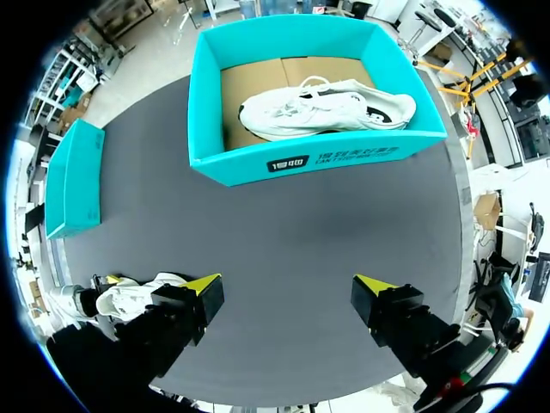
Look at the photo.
Depth comparison between the point at <422, 129> and the point at <186, 161>: which is farther? Answer: the point at <186, 161>
How far into the scene is the point at <433, 165>, counting from the camera? Answer: 328 mm
560 mm: is the point at <382, 203> farther than that from the camera? Answer yes or no. Answer: no
